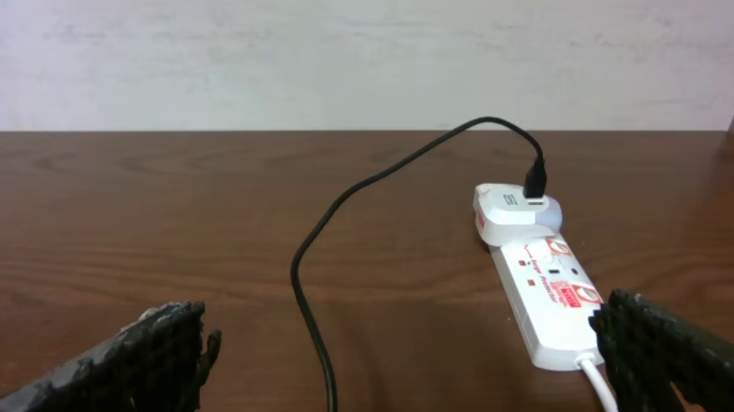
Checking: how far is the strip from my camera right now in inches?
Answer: 11.6 in
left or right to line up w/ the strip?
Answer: right
